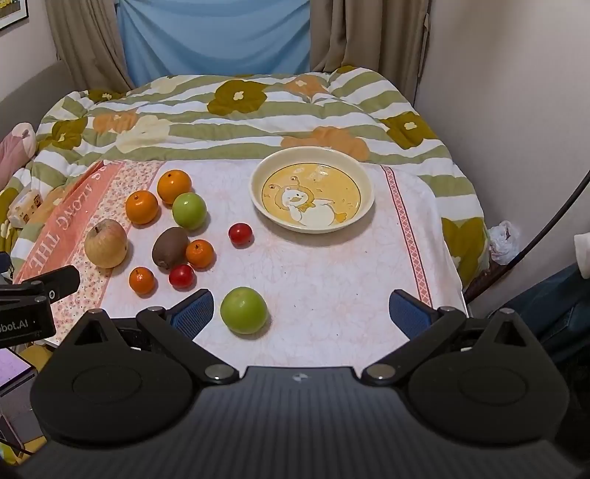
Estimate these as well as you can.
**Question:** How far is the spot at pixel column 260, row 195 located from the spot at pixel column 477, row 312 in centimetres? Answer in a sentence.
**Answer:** That's roughly 99.6 centimeters.

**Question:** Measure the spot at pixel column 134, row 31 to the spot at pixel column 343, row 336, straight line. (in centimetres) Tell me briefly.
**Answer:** approx 183.7 centimeters

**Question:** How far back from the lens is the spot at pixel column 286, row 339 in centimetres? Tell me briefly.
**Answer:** Roughly 29.9 centimeters from the viewpoint.

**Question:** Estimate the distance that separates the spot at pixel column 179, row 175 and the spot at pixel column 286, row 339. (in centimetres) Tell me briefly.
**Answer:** Somewhere around 30.5 centimeters.

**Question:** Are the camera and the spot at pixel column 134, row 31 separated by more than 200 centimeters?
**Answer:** no

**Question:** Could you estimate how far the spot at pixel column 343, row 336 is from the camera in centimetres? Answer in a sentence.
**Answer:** That's 30.2 centimeters.

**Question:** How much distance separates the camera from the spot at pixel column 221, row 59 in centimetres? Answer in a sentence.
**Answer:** The camera is 135.2 centimeters from the spot at pixel column 221, row 59.

